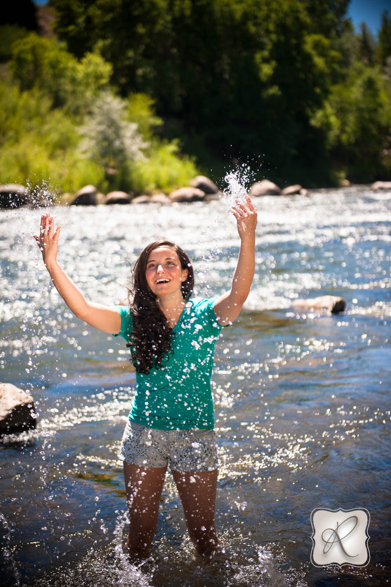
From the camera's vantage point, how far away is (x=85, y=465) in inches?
205

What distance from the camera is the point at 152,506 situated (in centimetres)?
346

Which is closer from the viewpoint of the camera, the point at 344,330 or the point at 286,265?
the point at 344,330

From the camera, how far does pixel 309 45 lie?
169 ft

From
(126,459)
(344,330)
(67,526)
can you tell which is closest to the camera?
(126,459)

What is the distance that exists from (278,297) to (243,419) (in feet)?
19.3

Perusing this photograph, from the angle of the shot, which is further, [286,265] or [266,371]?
[286,265]

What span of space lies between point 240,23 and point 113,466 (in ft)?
167

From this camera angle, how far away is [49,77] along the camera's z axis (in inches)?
1607

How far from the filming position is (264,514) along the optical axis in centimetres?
438

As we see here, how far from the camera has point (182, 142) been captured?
43625 mm

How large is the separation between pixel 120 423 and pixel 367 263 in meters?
10.3

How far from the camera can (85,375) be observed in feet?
24.8

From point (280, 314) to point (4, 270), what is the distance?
271 inches

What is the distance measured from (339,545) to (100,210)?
24482 mm

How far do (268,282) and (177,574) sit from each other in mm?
9792

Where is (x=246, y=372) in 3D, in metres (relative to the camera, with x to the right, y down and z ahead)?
(0.65, 1.01, 7.57)

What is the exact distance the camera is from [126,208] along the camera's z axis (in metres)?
28.0

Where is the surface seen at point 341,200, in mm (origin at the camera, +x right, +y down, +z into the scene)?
(7904, -5041, 31875)

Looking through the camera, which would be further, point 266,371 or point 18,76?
point 18,76

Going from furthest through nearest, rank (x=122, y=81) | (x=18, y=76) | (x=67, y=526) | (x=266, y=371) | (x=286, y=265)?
(x=122, y=81)
(x=18, y=76)
(x=286, y=265)
(x=266, y=371)
(x=67, y=526)

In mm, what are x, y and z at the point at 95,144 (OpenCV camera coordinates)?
(-5752, -8576, 34031)

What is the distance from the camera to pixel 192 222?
73.4ft
